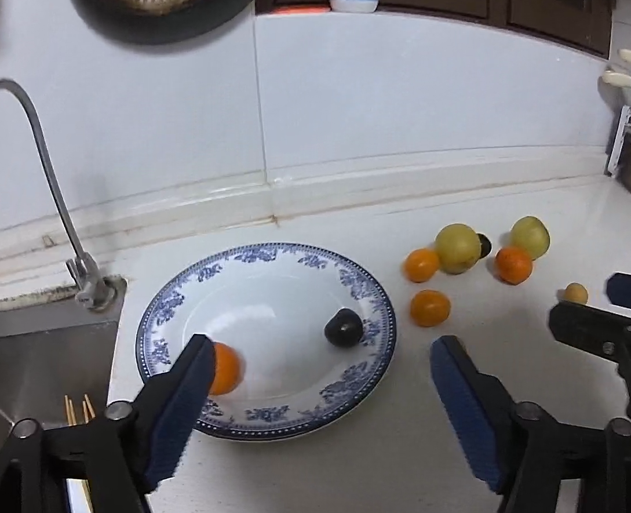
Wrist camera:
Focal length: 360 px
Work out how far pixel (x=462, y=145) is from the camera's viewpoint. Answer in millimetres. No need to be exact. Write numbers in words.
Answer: four hundred seventy millimetres
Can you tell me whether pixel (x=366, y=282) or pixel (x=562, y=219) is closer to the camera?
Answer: pixel (x=366, y=282)
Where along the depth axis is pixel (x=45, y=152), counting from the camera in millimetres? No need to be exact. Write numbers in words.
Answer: two hundred forty-five millimetres
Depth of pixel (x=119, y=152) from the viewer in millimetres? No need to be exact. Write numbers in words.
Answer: three hundred fifty-five millimetres
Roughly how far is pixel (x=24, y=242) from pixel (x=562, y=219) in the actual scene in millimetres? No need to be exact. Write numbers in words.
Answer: seven hundred fifty-eight millimetres
